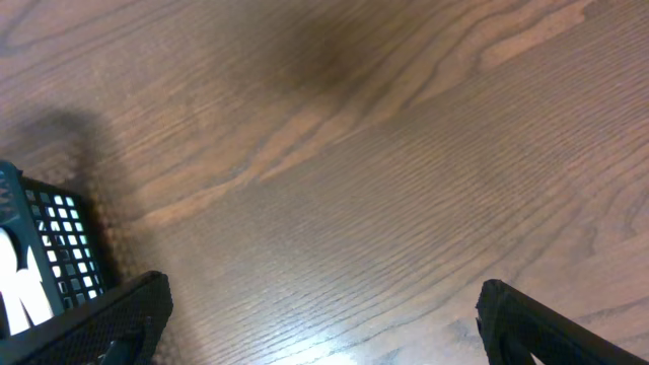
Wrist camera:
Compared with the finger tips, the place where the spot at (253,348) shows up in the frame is lower.
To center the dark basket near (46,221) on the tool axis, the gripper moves 21.0cm to the left and 6.0cm down.
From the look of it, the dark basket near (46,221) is 24.8cm from the camera.
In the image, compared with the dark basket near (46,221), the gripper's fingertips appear lower.
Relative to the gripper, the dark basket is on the left.
